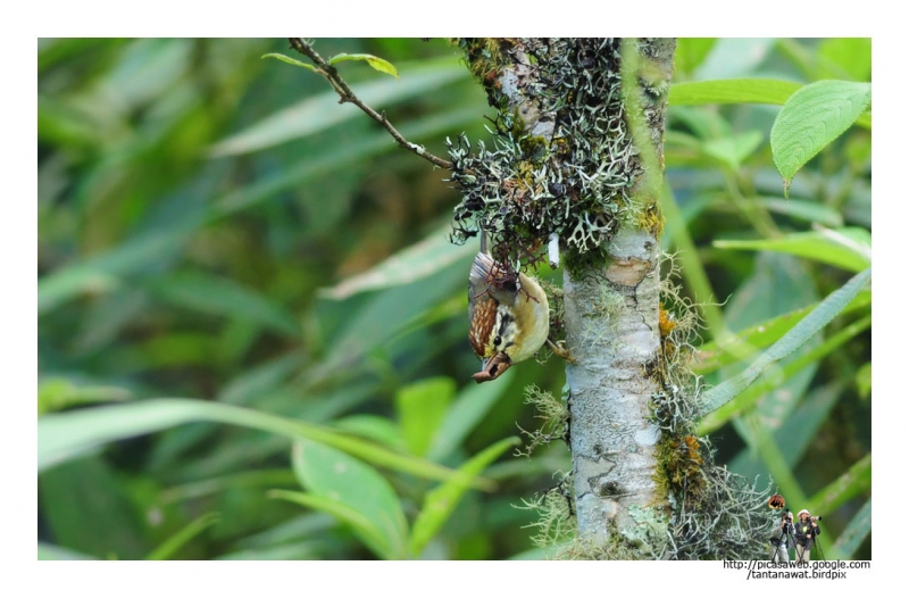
camera range to the thin branch located at (359, 102)	80.1 centimeters.
farthest of the broad green leaf located at (177, 413) and the point at (378, 318)	The point at (378, 318).
Euclidean distance the point at (378, 318) to the thin branch located at (359, 102)	73.8 centimeters.
